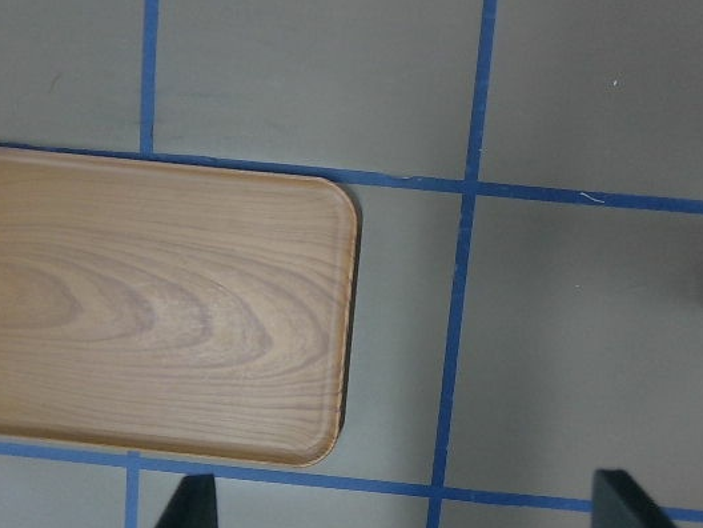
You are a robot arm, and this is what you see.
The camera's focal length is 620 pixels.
Report the depth value at the spot at pixel 533,258.
A) 47.0 cm
B) 31.7 cm
C) 21.4 cm
D) 69.6 cm
Answer:
A
Can you tell how far the spot at pixel 690,94 is from the camera?
A) 83.7 cm
B) 45.2 cm
Answer:
B
Find the distance between the spot at pixel 16,407 and the camera.
A) 49.4 cm
B) 33.5 cm
Answer:
A
